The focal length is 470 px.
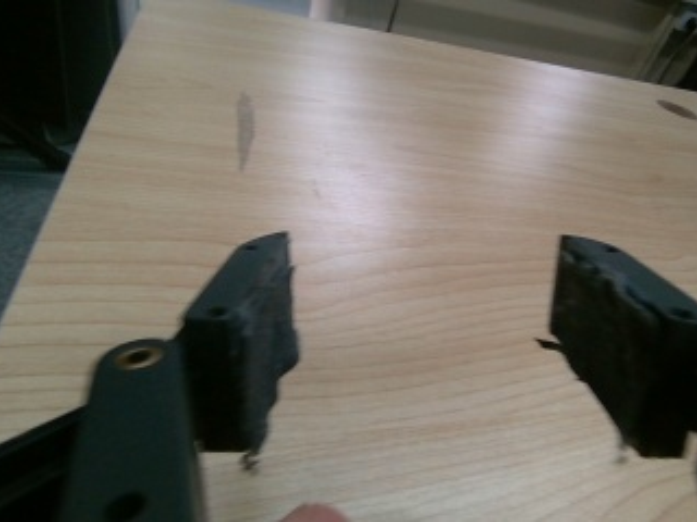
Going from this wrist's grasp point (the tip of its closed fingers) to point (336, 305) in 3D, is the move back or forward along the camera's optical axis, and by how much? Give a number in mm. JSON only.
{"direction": "forward", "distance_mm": 62}

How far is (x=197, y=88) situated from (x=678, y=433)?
0.283 metres

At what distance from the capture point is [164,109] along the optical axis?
254mm

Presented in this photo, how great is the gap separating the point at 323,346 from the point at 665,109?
1.720 ft

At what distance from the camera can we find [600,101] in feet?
1.497

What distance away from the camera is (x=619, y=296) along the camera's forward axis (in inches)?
2.96

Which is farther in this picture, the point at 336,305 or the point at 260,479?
the point at 336,305

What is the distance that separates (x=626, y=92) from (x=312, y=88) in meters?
0.390

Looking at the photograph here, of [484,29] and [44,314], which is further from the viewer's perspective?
[484,29]

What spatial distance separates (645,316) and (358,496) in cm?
8.6

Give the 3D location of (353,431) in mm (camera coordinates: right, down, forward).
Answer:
(2, 49, 135)

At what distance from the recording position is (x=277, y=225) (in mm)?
201

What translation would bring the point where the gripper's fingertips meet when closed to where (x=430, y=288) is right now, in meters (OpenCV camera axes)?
(0.017, 0.009, 0.080)

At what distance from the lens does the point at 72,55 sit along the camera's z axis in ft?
3.839

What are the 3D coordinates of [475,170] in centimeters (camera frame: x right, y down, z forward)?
(7.6, -5.4, 27.9)

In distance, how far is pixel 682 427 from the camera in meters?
0.070

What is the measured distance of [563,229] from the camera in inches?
9.83

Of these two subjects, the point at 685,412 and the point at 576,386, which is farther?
the point at 576,386

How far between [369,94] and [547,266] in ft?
0.596

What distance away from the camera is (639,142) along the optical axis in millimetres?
389

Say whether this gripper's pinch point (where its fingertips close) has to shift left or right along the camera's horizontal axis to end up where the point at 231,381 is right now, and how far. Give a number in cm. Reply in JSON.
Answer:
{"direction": "left", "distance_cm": 3.4}

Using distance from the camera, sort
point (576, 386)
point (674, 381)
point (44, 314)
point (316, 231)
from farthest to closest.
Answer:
1. point (316, 231)
2. point (576, 386)
3. point (44, 314)
4. point (674, 381)

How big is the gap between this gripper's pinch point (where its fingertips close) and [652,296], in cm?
5.1

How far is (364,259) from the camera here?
0.195 meters

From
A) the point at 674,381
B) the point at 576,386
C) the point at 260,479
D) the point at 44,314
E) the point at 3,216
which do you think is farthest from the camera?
the point at 3,216

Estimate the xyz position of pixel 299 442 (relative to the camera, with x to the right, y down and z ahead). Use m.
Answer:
(-0.013, 0.050, 0.130)

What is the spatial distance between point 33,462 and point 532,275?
195 mm
